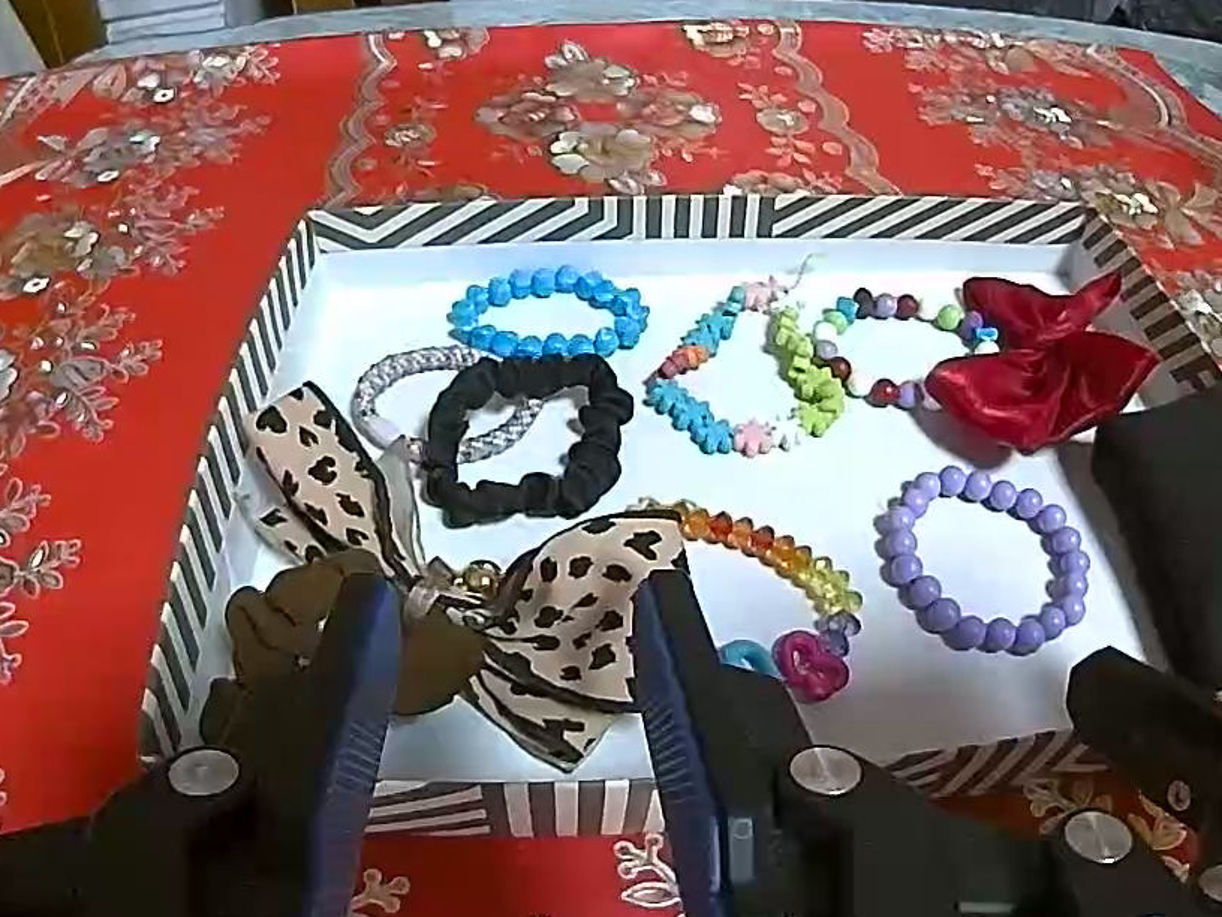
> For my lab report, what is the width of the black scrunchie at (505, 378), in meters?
0.062
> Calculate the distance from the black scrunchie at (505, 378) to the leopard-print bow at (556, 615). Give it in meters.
0.101
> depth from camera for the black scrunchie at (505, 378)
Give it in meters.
0.299
